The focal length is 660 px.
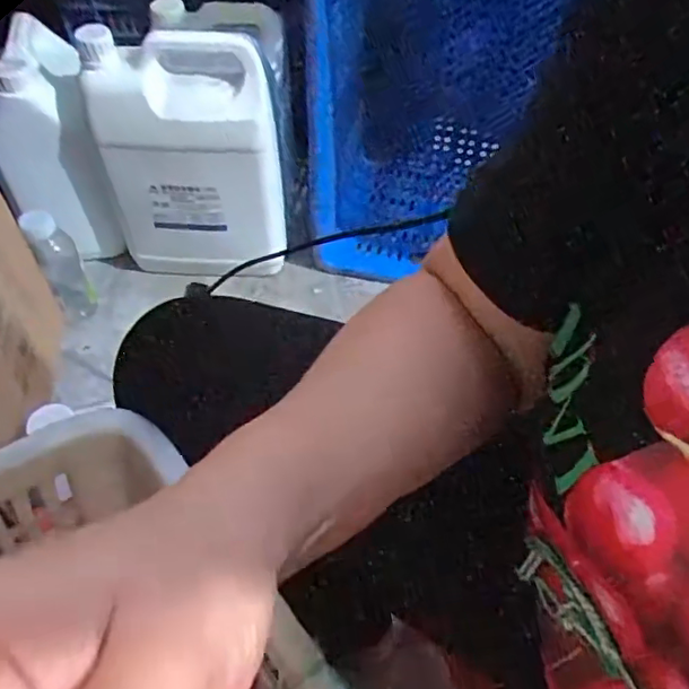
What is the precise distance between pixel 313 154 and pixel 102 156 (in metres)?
0.402

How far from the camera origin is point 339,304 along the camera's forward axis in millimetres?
1088

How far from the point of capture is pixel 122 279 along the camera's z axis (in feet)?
3.516

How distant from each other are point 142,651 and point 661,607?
13.3 cm

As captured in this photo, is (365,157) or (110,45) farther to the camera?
(365,157)

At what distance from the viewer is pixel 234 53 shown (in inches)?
32.49

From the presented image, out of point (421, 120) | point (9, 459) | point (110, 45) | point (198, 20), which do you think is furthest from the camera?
point (421, 120)

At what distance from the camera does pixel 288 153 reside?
44.15 inches

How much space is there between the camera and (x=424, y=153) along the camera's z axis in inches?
45.33

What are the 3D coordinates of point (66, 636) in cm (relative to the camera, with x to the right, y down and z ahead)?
(-4.8, 5.1, 11.5)

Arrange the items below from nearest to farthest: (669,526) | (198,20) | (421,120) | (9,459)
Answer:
(669,526), (9,459), (198,20), (421,120)

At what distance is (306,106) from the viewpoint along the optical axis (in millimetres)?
1059

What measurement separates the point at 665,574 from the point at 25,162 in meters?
1.015

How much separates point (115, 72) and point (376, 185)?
53.2 cm

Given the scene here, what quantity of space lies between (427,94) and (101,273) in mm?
609

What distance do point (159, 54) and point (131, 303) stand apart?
1.257 ft

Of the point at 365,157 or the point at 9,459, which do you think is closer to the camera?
the point at 9,459

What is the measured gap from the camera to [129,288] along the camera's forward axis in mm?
1067

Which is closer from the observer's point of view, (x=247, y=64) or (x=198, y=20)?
(x=247, y=64)

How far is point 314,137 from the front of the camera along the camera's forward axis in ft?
3.695

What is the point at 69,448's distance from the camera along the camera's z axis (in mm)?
394

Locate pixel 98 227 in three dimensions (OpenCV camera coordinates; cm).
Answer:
(-37.5, -17.9, 101.0)

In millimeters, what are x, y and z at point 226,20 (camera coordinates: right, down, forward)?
(-178, -487, 995)
